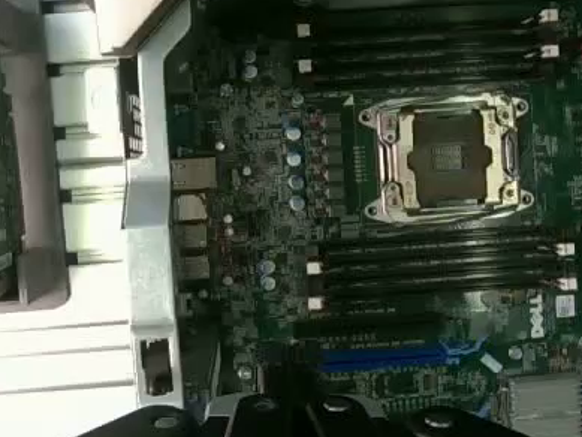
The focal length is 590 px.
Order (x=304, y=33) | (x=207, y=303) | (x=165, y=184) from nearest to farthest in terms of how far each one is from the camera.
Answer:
1. (x=165, y=184)
2. (x=304, y=33)
3. (x=207, y=303)

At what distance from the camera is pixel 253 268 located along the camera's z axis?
355 mm

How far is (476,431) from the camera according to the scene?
104 millimetres

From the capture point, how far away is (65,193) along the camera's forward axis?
361mm

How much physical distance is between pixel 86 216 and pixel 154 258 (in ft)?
0.598

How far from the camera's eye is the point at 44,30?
0.354 m

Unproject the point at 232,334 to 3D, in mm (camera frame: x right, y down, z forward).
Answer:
(-35, 70, 358)

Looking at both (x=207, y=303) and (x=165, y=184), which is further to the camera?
(x=207, y=303)

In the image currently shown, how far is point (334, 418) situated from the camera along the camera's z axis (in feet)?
0.354

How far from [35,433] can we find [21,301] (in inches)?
4.05

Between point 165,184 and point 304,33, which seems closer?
point 165,184

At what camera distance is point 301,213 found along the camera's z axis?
35.4cm

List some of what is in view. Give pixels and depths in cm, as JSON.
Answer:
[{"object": "open processor socket", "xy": [445, 160], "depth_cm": 35.6}, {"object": "motherboard", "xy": [259, 150], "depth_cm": 35.0}]

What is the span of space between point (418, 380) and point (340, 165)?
14.0 cm

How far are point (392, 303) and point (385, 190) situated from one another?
0.068 metres

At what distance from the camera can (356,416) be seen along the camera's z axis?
108 mm

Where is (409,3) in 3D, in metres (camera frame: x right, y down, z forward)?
(0.069, -0.127, 0.345)

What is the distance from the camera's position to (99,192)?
14.27 inches
